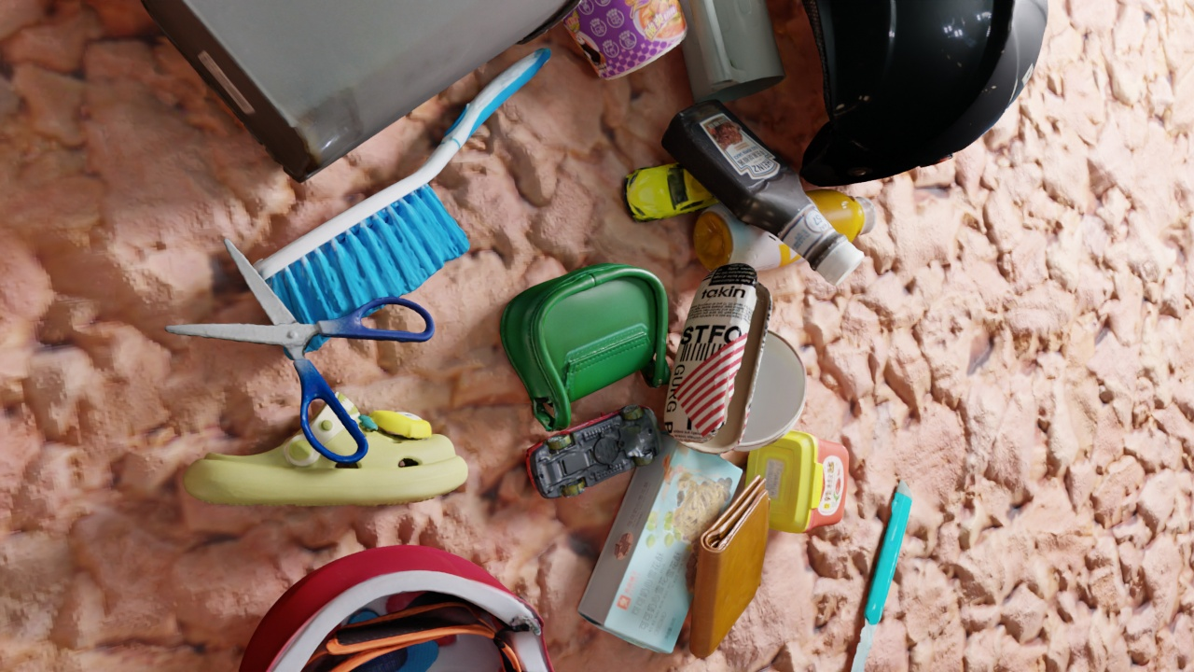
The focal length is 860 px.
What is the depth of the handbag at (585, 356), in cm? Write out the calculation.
Endpoints: (511, 365), (667, 296)
Real span ≈ 13.9 cm
Apparent span = √((667 − 511)² + (365 − 296)²) = 171 px
Distance from the camera = focal length × real span / apparent span = 860 × 13.9 / 171 = 69.9 cm
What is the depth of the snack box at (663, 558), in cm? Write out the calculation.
Endpoints: (696, 450), (622, 640)
Real span ≈ 17.5 cm
Apparent span = √((696 − 622)² + (640 − 450)²) = 204 px
Distance from the camera = focal length × real span / apparent span = 860 × 17.5 / 204 = 73.8 cm
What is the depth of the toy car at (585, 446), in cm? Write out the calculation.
Endpoints: (530, 479), (657, 427)
Real span ≈ 11.4 cm
Apparent span = √((657 − 530)² + (479 − 427)²) = 137 px
Distance from the camera = focal length × real span / apparent span = 860 × 11.4 / 137 = 71.6 cm
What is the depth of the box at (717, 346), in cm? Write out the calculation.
Endpoints: (741, 263), (698, 450)
Real span ≈ 16.4 cm
Apparent span = √((741 − 698)² + (450 − 263)²) = 192 px
Distance from the camera = focal length × real span / apparent span = 860 × 16.4 / 192 = 73.5 cm
